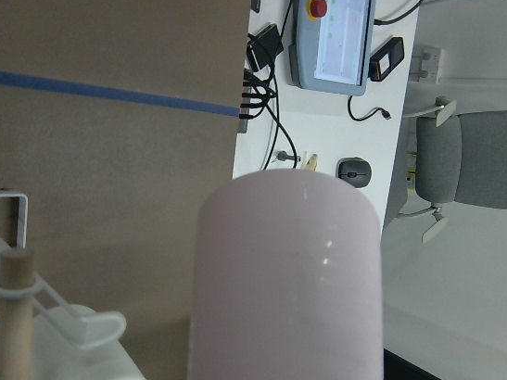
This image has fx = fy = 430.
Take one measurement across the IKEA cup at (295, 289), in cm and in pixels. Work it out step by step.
Real size ~ 6.6 cm
Endpoints: (194, 289), (381, 289)
Size in the image = 381 - 194 = 187 px
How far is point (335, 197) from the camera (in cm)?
14.6
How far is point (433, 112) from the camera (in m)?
1.81
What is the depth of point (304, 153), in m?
0.80
